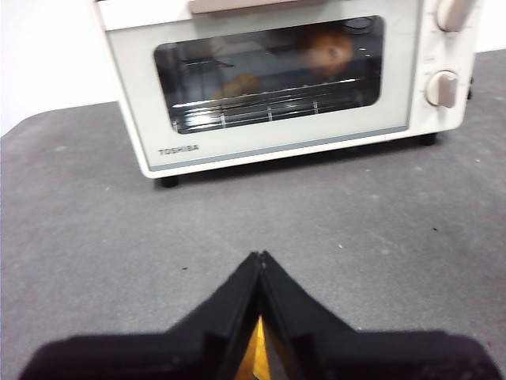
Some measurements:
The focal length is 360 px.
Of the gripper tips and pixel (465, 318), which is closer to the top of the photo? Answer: The gripper tips are closer to the top edge than pixel (465, 318).
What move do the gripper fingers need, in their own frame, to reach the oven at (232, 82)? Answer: 2.7 centimeters to the left, 4.6 centimeters up and 26.4 centimeters forward in the gripper frame.
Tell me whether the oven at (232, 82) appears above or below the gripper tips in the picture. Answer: The oven at (232, 82) appears above the gripper tips in the picture.
